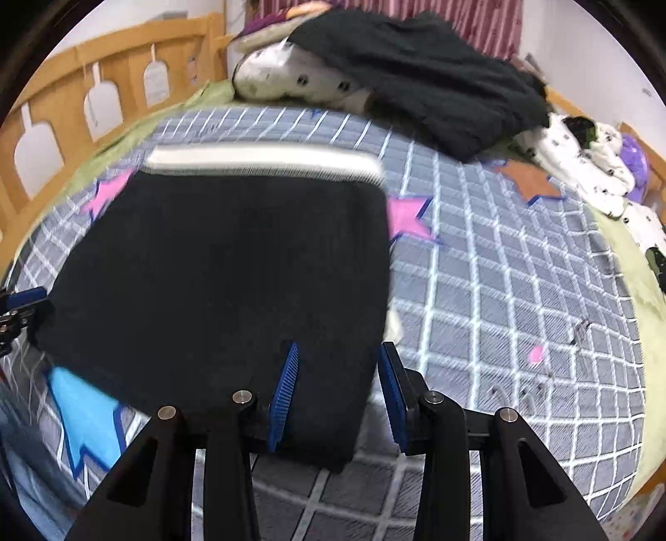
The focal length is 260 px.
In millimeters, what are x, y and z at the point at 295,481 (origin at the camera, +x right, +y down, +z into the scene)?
(-24, 112, 112)

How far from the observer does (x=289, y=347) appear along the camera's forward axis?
0.11 meters

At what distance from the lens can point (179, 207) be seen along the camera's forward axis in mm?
187

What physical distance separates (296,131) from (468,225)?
1.042 ft

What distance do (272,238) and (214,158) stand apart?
0.14 meters

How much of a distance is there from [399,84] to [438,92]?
0.07 metres

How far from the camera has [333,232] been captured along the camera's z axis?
165 millimetres

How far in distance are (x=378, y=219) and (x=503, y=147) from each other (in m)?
0.56

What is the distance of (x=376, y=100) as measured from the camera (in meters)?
0.44

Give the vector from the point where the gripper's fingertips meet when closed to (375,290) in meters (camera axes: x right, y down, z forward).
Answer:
(0.020, -0.032, 0.017)

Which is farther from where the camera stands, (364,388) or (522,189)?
(522,189)

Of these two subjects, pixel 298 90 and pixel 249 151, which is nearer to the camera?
pixel 249 151

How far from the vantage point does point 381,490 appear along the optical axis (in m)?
0.11

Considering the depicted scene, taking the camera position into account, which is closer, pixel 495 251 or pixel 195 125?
pixel 495 251

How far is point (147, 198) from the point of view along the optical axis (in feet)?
0.65

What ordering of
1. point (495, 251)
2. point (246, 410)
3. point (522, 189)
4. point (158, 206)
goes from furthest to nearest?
point (522, 189) > point (495, 251) > point (158, 206) > point (246, 410)

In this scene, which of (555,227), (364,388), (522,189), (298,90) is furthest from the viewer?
(298,90)

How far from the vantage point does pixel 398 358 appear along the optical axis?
0.336 feet

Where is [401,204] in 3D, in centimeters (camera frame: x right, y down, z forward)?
(7.1, -8.9, 27.2)

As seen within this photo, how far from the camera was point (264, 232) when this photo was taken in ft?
0.54

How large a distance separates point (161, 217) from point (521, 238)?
0.39 meters

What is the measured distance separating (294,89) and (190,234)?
49.8 centimetres

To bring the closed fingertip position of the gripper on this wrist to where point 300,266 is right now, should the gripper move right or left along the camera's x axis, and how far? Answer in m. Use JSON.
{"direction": "left", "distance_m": 0.023}

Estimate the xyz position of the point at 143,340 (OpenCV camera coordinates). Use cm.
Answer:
(-11.6, 3.4, 11.8)

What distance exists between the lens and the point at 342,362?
127 mm

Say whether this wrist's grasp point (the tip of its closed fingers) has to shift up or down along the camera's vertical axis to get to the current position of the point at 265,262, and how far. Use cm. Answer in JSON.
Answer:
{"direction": "up", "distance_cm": 4.9}

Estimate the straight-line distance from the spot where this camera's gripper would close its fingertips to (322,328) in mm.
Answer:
16
